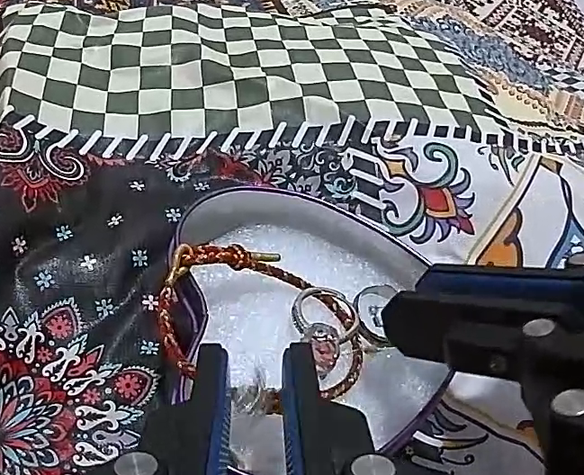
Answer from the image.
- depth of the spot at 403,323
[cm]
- 14.3 cm
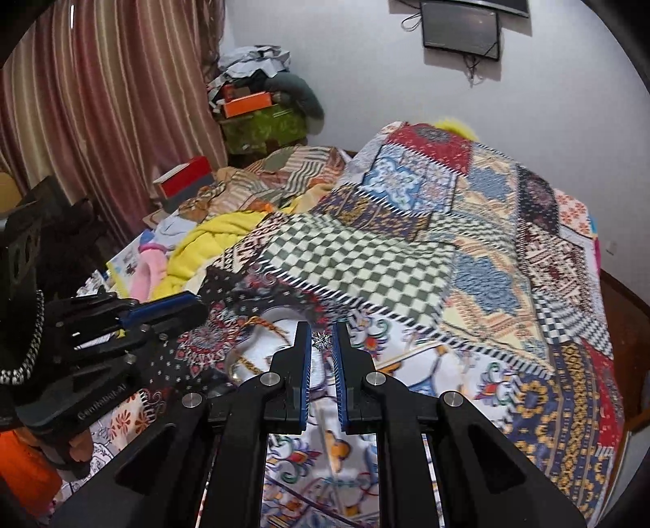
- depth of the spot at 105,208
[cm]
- 113.7 cm
